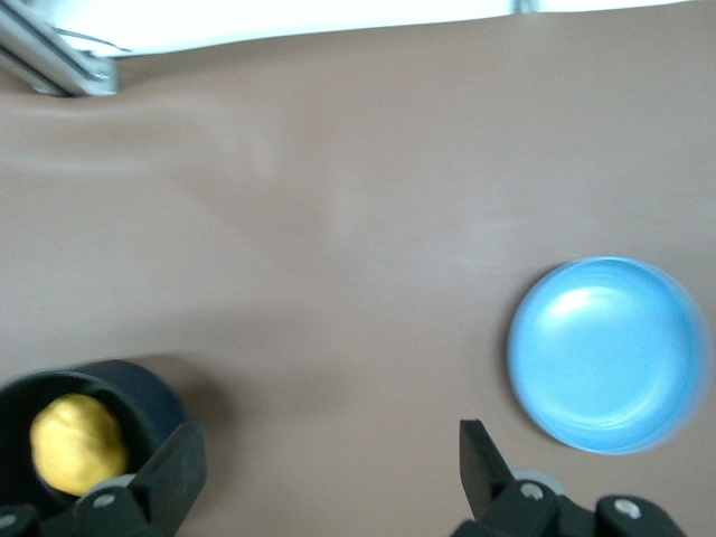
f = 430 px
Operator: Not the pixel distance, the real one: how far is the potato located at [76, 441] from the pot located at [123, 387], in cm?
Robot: 6.2 centimeters
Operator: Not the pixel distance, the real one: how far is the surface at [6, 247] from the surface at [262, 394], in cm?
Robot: 30.2 centimeters
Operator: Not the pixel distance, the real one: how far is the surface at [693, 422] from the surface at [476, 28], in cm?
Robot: 49.1 centimeters
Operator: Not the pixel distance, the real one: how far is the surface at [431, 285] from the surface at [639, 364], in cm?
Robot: 23.9 centimeters
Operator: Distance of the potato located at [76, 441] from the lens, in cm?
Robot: 37.3 centimeters
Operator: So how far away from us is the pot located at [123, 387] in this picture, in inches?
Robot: 14.7 inches
